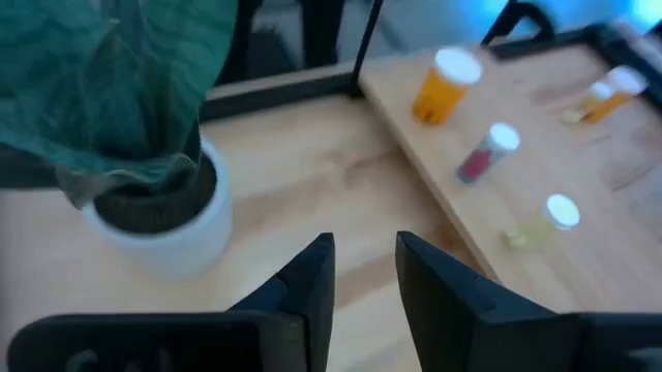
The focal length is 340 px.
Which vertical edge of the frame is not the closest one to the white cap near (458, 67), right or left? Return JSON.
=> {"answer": "left"}
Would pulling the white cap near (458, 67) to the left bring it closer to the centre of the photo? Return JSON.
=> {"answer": "yes"}
